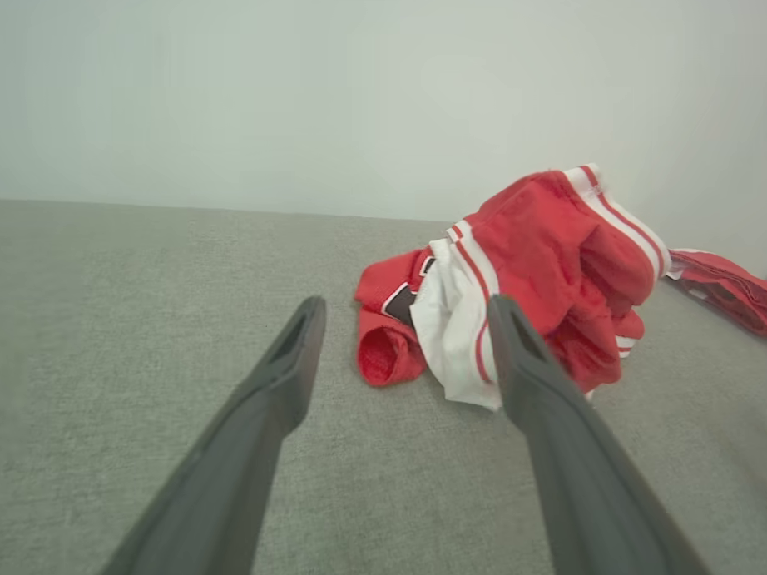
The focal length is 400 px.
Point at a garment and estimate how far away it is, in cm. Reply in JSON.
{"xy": [550, 248], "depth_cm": 20.3}
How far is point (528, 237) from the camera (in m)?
0.211
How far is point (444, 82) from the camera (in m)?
0.568
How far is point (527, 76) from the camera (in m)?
0.603
